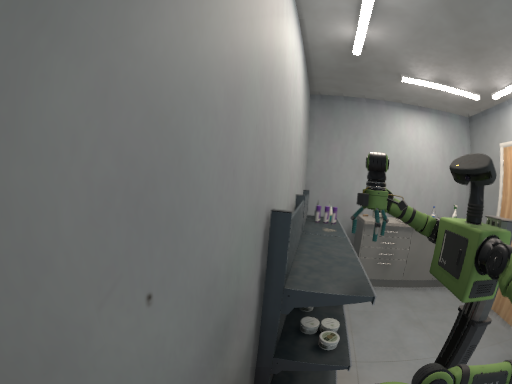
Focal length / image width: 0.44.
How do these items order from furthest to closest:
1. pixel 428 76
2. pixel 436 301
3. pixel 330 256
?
pixel 436 301, pixel 428 76, pixel 330 256

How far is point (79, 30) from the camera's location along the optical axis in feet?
0.301

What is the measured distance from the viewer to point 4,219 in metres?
0.067

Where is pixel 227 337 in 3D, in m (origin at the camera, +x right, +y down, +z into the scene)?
(-0.067, 0.344, 0.447)

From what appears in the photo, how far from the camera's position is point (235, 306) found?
0.490m

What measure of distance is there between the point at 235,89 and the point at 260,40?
0.244 metres

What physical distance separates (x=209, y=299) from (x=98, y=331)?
23.5cm

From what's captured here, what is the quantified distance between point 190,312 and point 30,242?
253 mm

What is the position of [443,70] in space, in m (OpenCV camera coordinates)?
(1.928, -1.249, 1.470)

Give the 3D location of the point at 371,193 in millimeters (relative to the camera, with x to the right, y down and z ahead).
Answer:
(333, 4, 585)

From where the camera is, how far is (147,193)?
199 mm

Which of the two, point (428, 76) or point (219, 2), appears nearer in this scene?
point (219, 2)

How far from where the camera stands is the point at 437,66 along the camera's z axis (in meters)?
1.451

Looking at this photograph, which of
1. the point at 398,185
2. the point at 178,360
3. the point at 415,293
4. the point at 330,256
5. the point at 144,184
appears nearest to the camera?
the point at 144,184

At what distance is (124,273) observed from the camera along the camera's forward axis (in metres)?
0.169

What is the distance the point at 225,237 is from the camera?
0.403m

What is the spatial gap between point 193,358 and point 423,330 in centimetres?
233.1

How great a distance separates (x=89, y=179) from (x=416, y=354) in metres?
2.227

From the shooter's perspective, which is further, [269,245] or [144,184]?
[269,245]

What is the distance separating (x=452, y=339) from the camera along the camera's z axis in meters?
0.510

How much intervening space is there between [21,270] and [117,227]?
93 mm

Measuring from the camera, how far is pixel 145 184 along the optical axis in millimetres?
195

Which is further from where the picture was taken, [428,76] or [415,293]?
[415,293]
